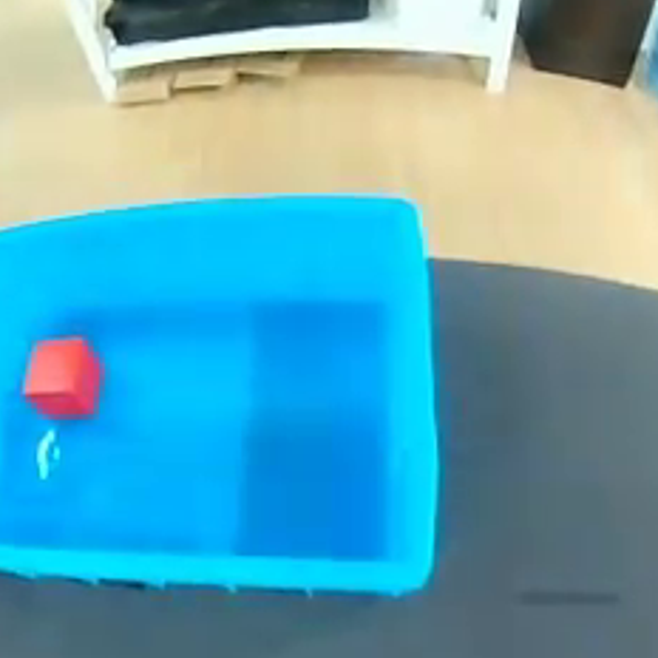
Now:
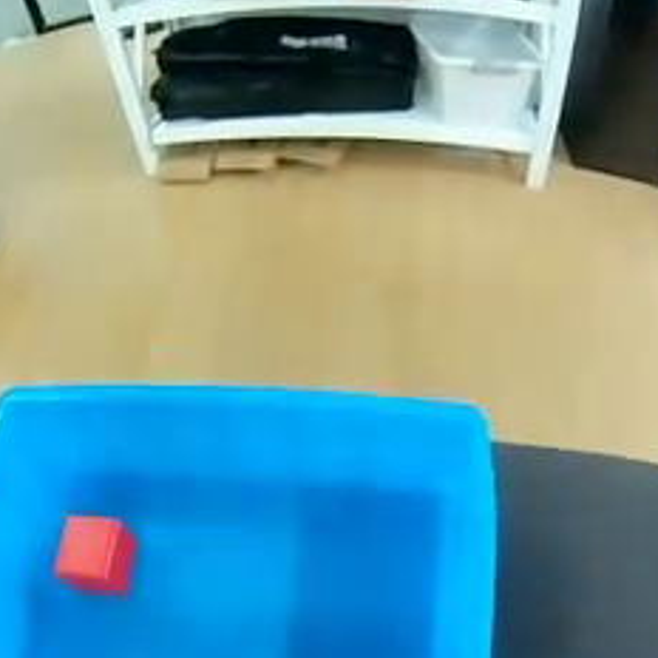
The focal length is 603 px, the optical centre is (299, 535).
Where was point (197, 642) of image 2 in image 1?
[160, 454]
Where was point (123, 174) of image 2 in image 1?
[81, 103]
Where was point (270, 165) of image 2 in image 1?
[229, 81]
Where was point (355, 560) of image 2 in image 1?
[309, 366]
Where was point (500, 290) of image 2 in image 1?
[464, 186]
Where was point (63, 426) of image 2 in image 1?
[28, 268]
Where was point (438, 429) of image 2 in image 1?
[374, 228]
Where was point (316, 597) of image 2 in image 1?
[273, 402]
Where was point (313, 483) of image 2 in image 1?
[265, 301]
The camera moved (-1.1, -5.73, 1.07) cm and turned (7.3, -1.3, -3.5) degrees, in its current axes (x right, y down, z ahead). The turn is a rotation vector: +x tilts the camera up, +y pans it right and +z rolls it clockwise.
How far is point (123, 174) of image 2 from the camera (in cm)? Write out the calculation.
In image 1: (81, 103)
Lens distortion: too large to triangulate
Depth ≈ 155.4 cm
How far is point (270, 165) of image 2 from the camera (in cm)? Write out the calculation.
In image 1: (229, 81)
Lens distortion: too large to triangulate
Depth ≈ 142.6 cm
